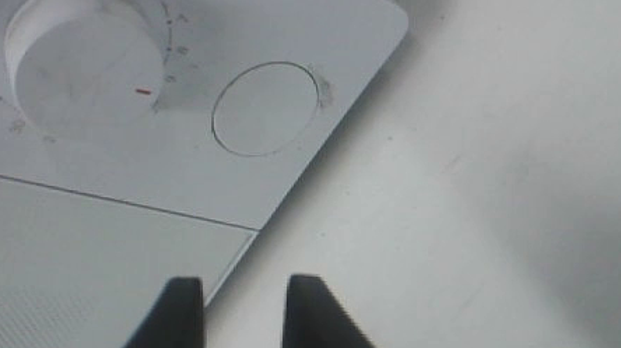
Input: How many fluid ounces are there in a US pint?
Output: There are 16 US fluid ounces in a US pint.
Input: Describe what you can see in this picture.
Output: A pale appliance panel with a round knob and a flat circular outline sits beside a plain light surface, with two dark gripper fingertips at the bottom edge.
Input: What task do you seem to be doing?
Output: Possibly operating an appliance's controls
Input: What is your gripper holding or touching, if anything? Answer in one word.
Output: Nothing
